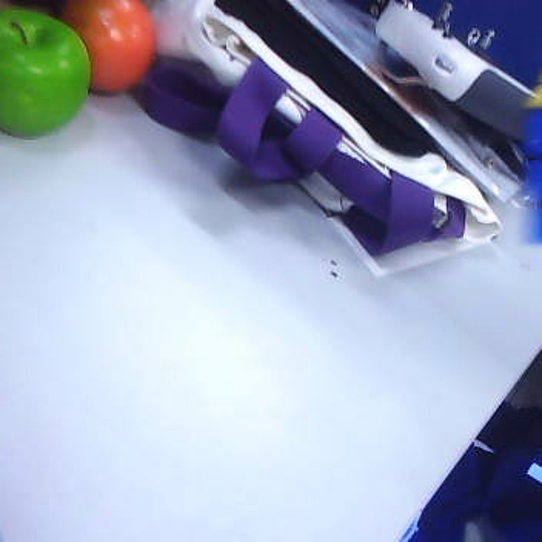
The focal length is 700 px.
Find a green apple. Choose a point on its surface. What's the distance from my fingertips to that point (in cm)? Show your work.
Where the fingertips would meet: pixel (228, 528), depth ≈ 9.5 cm
Green apple: pixel (25, 62), depth ≈ 44.4 cm
Ahead = object depth - fingertip depth = 44.4 - 9.5 = 34.9 cm
Right of the fingertips ≈ -16.2 cm
Down from the fingertips ≈ -15.5 cm
Distance = √(ahead² + right² + down²) = √(34.9² + (-16.2)² + (-15.5)²) = 41.5 cm
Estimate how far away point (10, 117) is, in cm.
46.1
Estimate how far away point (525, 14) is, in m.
0.712
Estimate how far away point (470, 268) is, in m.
0.583
